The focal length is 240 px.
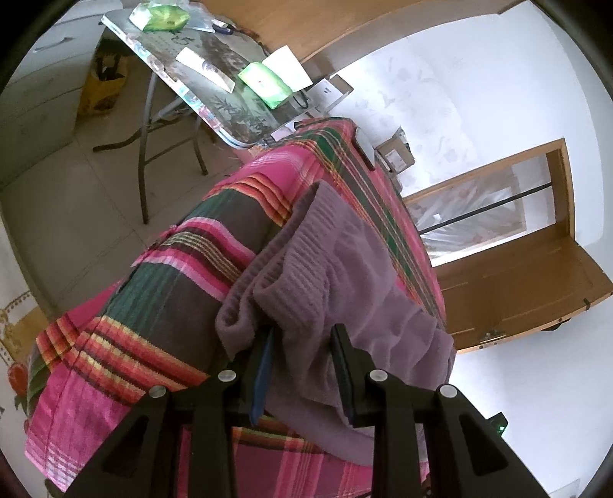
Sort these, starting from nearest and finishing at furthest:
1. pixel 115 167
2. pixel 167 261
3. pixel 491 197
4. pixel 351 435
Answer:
pixel 167 261 < pixel 351 435 < pixel 115 167 < pixel 491 197

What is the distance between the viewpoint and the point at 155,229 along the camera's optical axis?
73.0 centimetres

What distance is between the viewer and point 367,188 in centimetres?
37.1

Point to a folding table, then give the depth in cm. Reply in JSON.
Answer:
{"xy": [215, 100], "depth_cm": 32.8}

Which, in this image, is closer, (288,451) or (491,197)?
(288,451)

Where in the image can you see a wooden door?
(517, 291)

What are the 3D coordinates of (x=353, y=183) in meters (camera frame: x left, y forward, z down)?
(-0.072, 0.325, -0.126)

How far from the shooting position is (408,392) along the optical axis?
0.066 metres

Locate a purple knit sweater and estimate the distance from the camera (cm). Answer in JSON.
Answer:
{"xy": [345, 268], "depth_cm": 16.4}

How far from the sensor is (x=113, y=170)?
2.006 ft

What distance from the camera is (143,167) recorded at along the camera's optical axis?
23.46 inches

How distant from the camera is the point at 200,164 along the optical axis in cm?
91.9

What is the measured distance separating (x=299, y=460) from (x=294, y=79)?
64.9 cm

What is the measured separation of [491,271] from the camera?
1437 mm

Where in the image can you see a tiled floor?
[77, 199]

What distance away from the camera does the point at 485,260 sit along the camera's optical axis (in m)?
1.588

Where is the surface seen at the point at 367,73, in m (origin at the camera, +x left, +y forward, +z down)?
(-0.389, 1.020, -1.186)

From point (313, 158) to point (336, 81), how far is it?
1.313m

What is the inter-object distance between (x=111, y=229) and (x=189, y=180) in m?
0.417

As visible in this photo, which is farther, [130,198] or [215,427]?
[130,198]

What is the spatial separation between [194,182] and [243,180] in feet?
3.005
